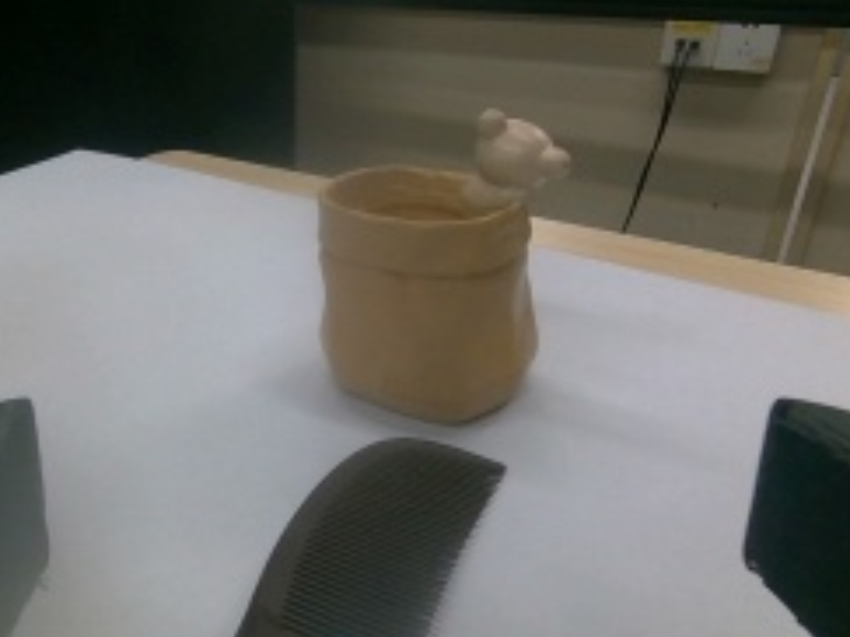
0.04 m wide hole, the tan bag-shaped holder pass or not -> No
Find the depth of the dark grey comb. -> ~0.201 m
